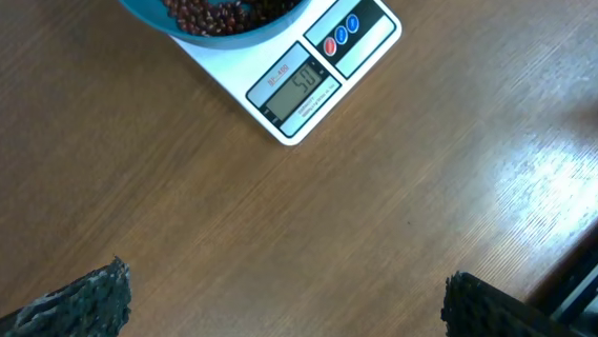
What is the distance between the camera and the surface at [405, 122] (inches)? A rough figure will do. Number only.
=> 13
How far is the surface at [180, 259] from where the picture was taken (inches)? A rough figure will do. Number only.
=> 12
I'd like to know which is nearer the camera: the surface at [145, 7] or the surface at [260, 203].
=> surface at [145, 7]
Report the depth value at the surface at [452, 310]. I need it in inches. A rough figure will do. Number only.
=> 4
Taking 8 inches as the threshold, is the surface at [23, 122] beyond it from the camera? Reply YES or NO.
=> YES
Is distance camera to the surface at [169, 23] smaller than 20 inches? Reply YES or NO.
=> YES
